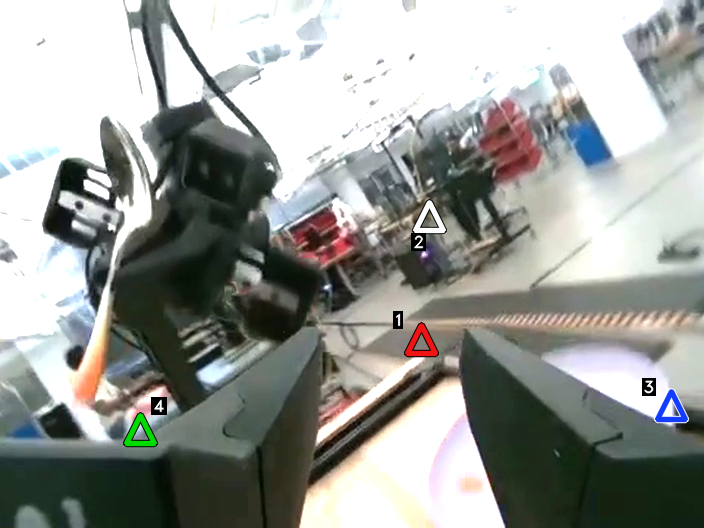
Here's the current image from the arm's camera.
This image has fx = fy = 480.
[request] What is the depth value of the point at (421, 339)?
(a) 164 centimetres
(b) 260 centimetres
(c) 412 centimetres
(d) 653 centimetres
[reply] (c)
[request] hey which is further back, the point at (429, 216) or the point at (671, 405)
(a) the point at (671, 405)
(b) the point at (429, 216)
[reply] (b)
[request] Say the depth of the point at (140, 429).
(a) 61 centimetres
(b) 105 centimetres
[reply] (b)
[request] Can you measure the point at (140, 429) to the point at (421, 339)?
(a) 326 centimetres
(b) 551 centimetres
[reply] (a)
